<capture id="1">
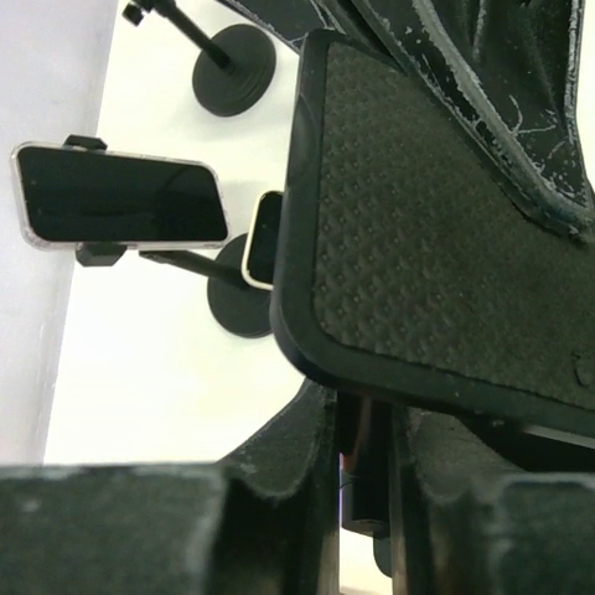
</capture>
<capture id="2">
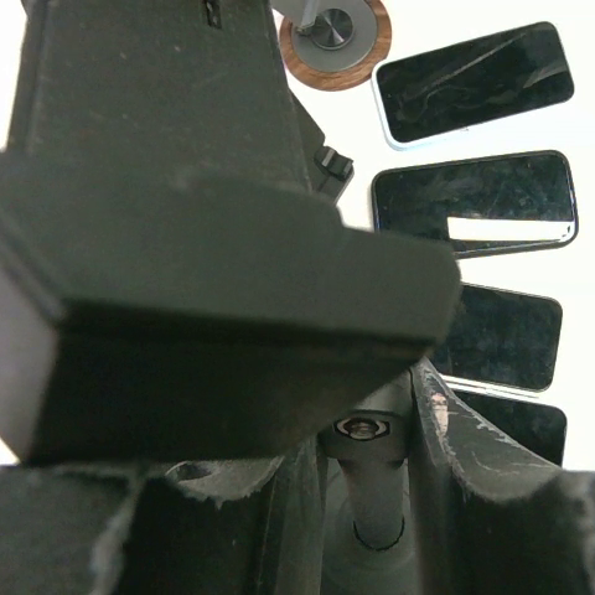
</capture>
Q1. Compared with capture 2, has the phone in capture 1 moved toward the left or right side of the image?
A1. Left.

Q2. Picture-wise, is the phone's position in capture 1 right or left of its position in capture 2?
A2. Left.

